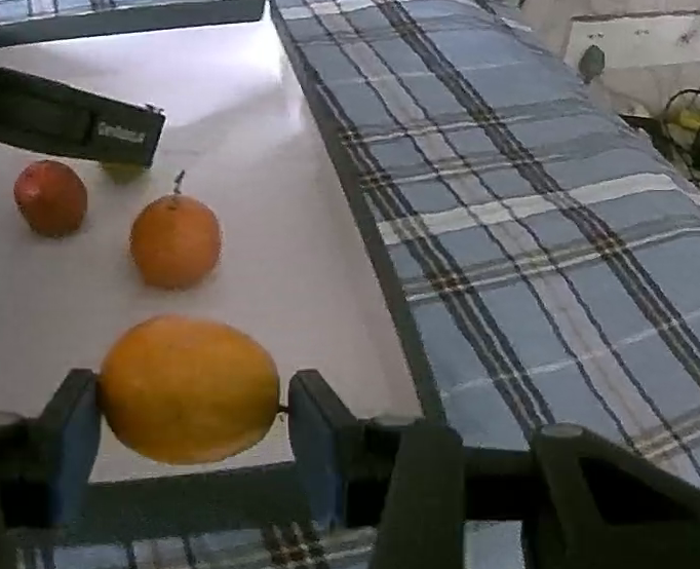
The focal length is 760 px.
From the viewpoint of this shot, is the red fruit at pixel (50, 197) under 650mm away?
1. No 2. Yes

2

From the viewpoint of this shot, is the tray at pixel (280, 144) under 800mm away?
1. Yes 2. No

1

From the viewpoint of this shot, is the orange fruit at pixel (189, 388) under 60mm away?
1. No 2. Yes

1

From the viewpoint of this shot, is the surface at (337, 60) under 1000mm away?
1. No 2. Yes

2

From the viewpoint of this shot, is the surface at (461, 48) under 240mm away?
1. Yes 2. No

2

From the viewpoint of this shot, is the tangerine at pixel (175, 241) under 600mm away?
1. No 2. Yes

2

